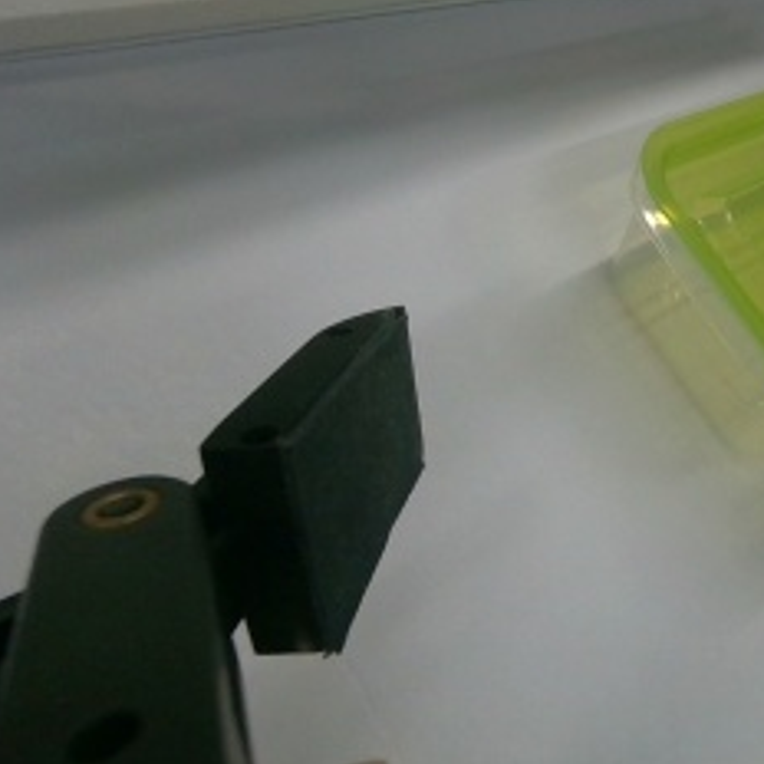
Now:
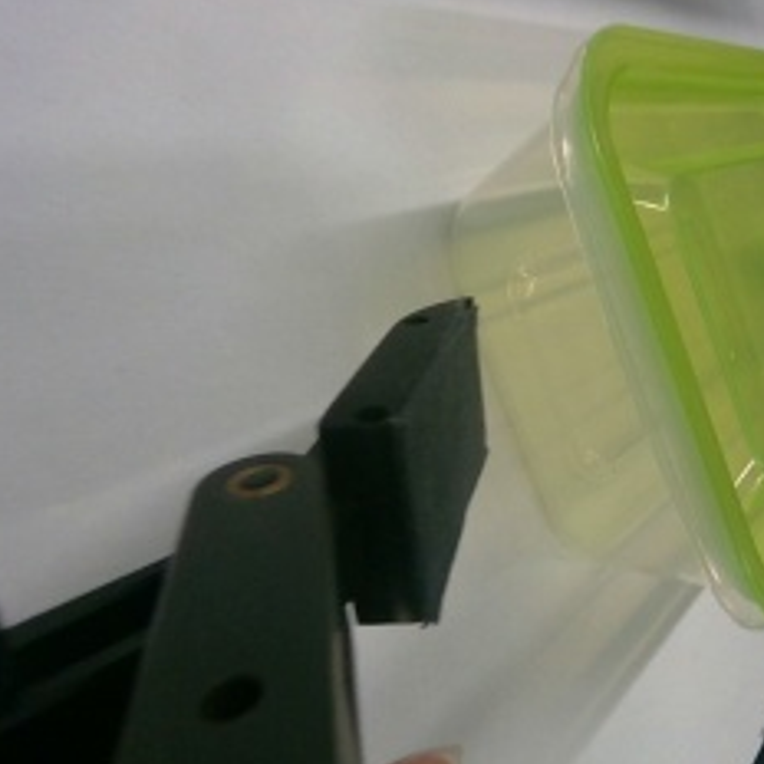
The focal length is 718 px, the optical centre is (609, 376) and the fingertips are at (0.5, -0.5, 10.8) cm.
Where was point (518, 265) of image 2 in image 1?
[664, 282]
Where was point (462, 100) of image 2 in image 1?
[603, 194]
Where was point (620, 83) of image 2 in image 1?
[674, 156]
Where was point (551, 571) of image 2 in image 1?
[734, 471]
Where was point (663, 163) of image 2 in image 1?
[736, 187]
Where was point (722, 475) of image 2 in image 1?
out of view
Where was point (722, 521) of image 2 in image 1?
out of view
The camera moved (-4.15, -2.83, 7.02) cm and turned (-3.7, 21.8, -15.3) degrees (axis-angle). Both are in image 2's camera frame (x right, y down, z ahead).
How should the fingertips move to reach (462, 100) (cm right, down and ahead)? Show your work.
Same point in image 1: (603, 194)
Lens distortion: small
With the camera's turn undone = (603, 194) rotated by (3.7, -21.8, 15.3) degrees = (377, 97)
Shift in x = 377 - 462 = -85 px
Pixels from centre = 377 - 609 = -232 px
Depth = (focal length * move right - pixels from centre * move ahead) / shift = (718 * (-4.15) - (-232) * 7.02) / (-85) = (-2979.7 - (-1628.64)) / (-85) = -1351.06 / (-85) = 15.9 cm
Right of the camera = (x - centre x) * depth / focal length = (462 - 609) * 15.9 / 718 = -3.3 cm
Down from the camera = (y - centre y) * depth / focal length = (100 - 376) * 15.9 / 718 = -6.1 cm
Offset = (right, down, depth) - fingertips = (-3.3, -6.1, 15.9) - (0.5, -0.5, 10.8) = (-3.8, -5.6, 5.1) cm
Between the fingers? no
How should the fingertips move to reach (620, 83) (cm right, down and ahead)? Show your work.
Same point in image 1: (674, 156)
Lens distortion: small
With the camera's turn undone = (674, 156) rotated by (3.7, -21.8, 15.3) degrees = (463, 87)
Shift in x = 463 - 620 = -157 px
Pixels from centre = 463 - 609 = -146 px
Depth = (focal length * move right - pixels from centre * move ahead) / shift = (718 * (-4.15) - (-146) * 7.02) / (-157) = (-2979.7 - (-1024.92)) / (-157) = -1954.78 / (-157) = 12.5 cm
Right of the camera = (x - centre x) * depth / focal length = (620 - 609) * 12.5 / 718 = 0.2 cm
Down from the camera = (y - centre y) * depth / focal length = (83 - 376) * 12.5 / 718 = -5.1 cm
Offset = (right, down, depth) - fingertips = (0.2, -5.1, 12.5) - (0.5, -0.5, 10.8) = (-0.3, -4.6, 1.7) cm
Between the fingers? no
